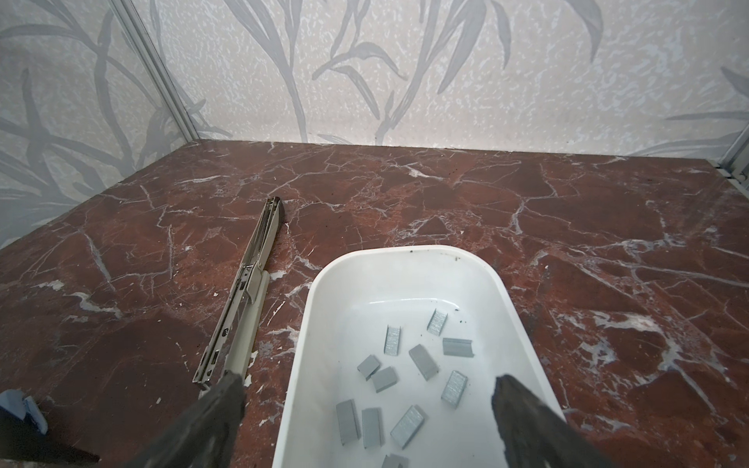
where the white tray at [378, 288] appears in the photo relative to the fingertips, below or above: above
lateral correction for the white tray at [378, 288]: right
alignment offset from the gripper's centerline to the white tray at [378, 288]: 1.7 cm to the right, 8.4 cm down
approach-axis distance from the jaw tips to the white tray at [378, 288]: 16.4 cm
